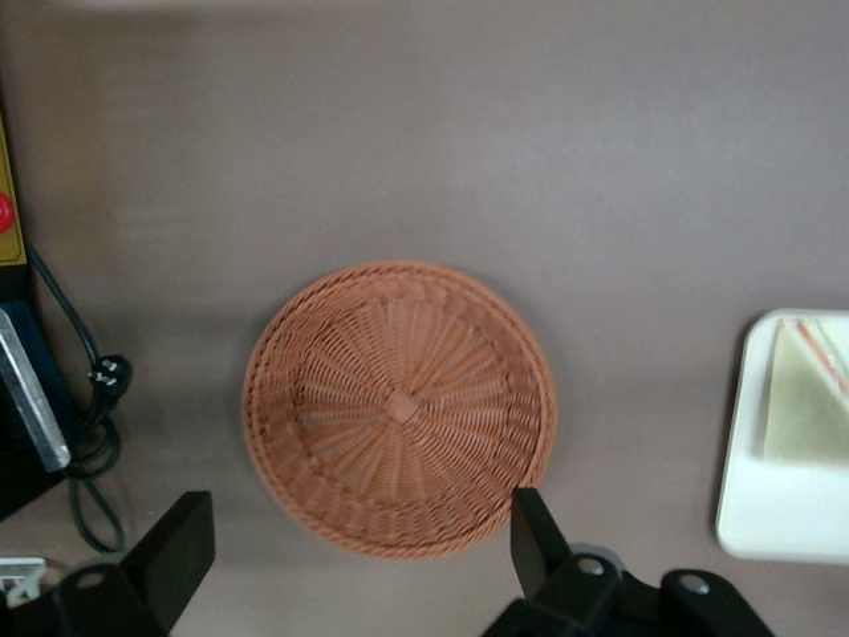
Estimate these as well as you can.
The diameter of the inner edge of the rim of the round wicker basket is 27.4 centimetres.
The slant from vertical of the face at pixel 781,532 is 89 deg.
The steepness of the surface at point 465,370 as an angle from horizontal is 1 deg.
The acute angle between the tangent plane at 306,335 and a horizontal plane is 48 deg.
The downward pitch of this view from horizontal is 80 deg.
